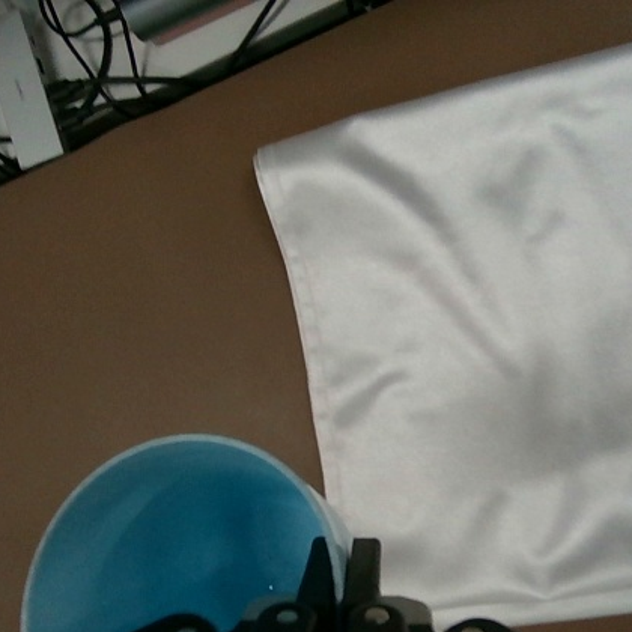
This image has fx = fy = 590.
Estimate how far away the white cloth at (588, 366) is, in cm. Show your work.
Real size ≈ 35.3 cm
Opposite edges: (554, 65), (616, 613)
Apparent size = √((616 − 554)² + (613 − 65)²) = 551 px
Depth = focal length × real size / apparent size = 590 × 35.3 / 551 = 37.8 cm
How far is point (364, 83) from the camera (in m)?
0.400
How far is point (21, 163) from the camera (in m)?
0.441
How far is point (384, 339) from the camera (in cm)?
39.4
